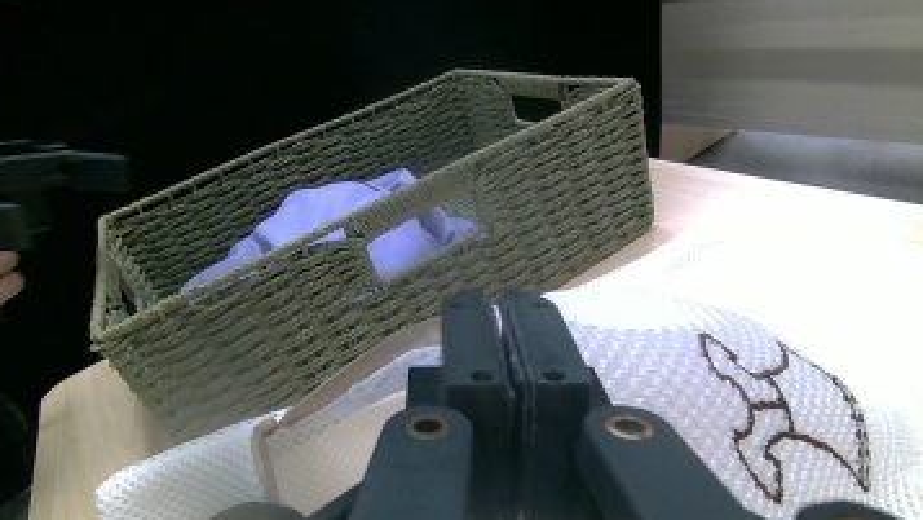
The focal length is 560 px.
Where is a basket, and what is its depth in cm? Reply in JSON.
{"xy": [221, 350], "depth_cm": 31.6}
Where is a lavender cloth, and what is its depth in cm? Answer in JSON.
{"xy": [314, 205], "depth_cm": 43.2}
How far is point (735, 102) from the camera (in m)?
1.523
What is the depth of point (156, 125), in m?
0.905
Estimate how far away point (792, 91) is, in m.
1.395
